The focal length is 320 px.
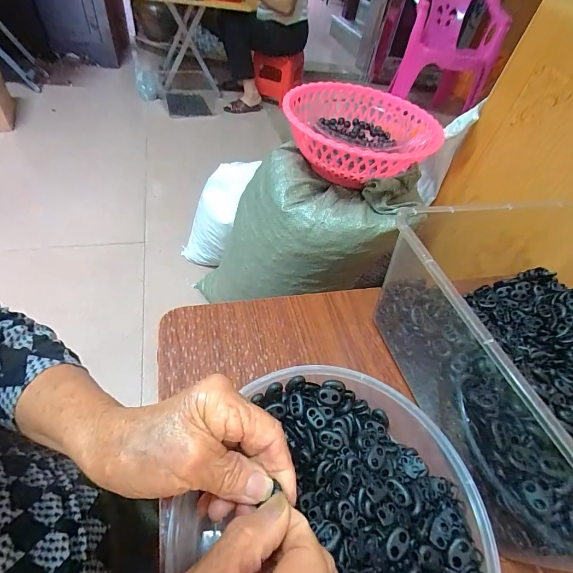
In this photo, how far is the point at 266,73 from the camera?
6.424ft

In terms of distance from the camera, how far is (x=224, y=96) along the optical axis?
193.7cm

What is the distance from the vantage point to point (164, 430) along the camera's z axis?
0.171 metres

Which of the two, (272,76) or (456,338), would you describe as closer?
(456,338)

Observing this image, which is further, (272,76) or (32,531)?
(272,76)

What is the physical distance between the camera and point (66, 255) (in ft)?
3.787

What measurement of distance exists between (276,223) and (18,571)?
0.532 metres

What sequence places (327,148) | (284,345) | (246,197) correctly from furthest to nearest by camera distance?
(246,197) → (327,148) → (284,345)

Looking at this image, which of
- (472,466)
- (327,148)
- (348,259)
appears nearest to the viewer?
(472,466)

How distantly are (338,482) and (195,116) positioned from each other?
1.963 m

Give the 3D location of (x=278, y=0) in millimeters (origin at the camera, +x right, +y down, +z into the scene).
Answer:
(-41, -1461, 1662)

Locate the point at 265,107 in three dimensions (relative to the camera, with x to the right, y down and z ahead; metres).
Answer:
(-0.116, -1.014, 1.845)

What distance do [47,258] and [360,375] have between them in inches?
49.94

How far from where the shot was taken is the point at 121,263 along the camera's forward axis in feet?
3.792

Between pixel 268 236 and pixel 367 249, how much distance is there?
0.190 meters

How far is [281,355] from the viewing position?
36.0 centimetres

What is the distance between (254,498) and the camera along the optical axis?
0.187 m

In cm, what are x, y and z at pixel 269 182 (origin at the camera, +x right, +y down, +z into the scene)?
(-3.2, -20.2, 62.9)

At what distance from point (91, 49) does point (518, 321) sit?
102.37 inches

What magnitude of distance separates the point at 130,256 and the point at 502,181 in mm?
1098

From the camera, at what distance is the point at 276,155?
0.653 metres

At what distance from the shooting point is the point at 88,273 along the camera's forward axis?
1175 mm

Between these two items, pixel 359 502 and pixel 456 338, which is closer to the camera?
pixel 359 502
